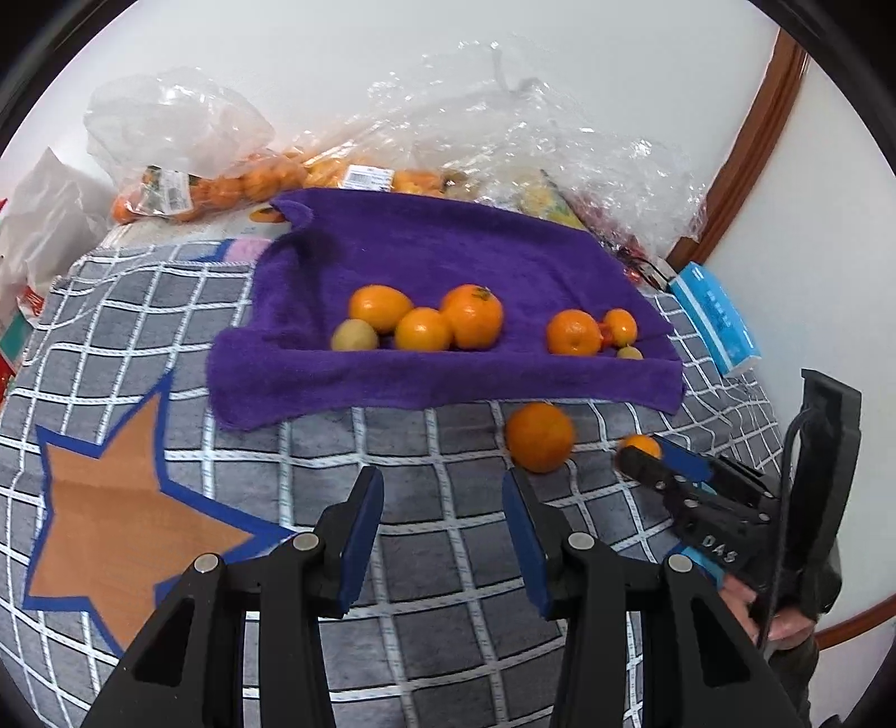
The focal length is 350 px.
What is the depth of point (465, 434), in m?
0.202
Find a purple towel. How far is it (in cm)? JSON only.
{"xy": [275, 370], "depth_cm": 15.5}
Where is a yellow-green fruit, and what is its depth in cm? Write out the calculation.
Position in the image: (353, 335)
Endpoints: (332, 334), (377, 334)
Size in pixels = 377 − 332 = 45 px
Physical size ≈ 2.6 cm
Depth = focal length × physical size / size in pixels = 350 × 2.6 / 45 = 20.2 cm
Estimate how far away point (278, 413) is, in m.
0.167
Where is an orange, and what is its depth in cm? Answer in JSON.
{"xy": [539, 435], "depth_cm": 18.4}
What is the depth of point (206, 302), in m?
0.202
